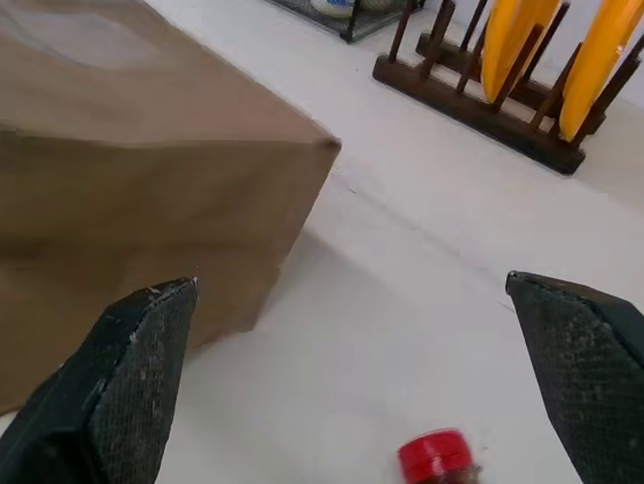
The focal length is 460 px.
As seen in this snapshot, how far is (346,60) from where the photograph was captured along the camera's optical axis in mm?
470

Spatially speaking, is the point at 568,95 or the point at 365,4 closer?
the point at 568,95

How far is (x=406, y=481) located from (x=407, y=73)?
36.4 cm

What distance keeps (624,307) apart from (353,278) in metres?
0.20

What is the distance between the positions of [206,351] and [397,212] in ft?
0.54

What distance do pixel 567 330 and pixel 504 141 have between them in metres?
0.37

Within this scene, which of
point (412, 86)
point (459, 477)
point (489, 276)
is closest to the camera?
point (459, 477)

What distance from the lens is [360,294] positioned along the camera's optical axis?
26.1 cm

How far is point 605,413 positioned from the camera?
0.07 m

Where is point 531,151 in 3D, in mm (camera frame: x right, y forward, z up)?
(185, 408, 80)

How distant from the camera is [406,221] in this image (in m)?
0.31

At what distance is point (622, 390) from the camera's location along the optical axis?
0.07m

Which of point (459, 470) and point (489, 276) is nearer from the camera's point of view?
point (459, 470)

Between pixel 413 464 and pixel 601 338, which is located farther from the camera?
pixel 413 464

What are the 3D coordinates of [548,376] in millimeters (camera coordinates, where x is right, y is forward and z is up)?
(43, 87, -26)

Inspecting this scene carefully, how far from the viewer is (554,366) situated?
86mm

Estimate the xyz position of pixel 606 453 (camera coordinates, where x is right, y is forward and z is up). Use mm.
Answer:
(44, 71, -33)

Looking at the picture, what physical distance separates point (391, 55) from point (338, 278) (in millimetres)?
272

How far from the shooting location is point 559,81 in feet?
1.24

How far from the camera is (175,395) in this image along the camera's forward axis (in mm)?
86

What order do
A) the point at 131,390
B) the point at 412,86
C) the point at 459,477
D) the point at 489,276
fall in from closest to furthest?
the point at 131,390, the point at 459,477, the point at 489,276, the point at 412,86

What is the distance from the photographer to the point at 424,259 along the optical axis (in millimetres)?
292

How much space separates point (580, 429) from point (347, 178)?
0.27 m
